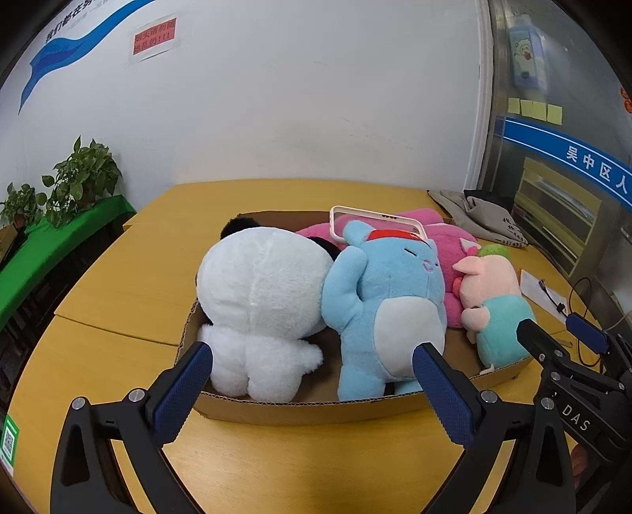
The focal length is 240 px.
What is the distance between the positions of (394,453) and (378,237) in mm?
236

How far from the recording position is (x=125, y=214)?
0.925 metres

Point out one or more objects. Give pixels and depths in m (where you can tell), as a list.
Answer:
- white plush [261, 292]: 0.211 m
- shallow cardboard box [300, 409]: 0.176 m
- white phone case [375, 215]
- green-covered ledge [59, 244]
- blue cat plush [387, 301]: 0.219 m
- pink plush [446, 244]: 0.324 m

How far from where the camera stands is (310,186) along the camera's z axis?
83.4 cm

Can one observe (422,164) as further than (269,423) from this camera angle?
Yes

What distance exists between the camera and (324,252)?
10.15 inches

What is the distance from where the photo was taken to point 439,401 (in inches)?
3.00

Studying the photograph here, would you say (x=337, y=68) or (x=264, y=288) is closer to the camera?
(x=264, y=288)

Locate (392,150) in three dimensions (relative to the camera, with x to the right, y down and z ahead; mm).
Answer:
(314, -474, 831)

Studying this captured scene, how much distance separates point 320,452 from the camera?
0.638 ft

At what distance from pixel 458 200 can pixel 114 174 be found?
4.697 feet

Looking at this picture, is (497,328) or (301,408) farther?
(497,328)

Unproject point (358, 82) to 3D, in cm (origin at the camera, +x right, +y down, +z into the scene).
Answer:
(16.4, -68.5, 66.8)

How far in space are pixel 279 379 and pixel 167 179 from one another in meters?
1.030

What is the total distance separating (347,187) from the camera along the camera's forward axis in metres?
0.841

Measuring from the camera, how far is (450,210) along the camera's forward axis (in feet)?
2.167

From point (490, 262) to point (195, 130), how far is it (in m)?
1.018

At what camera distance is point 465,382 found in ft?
0.232
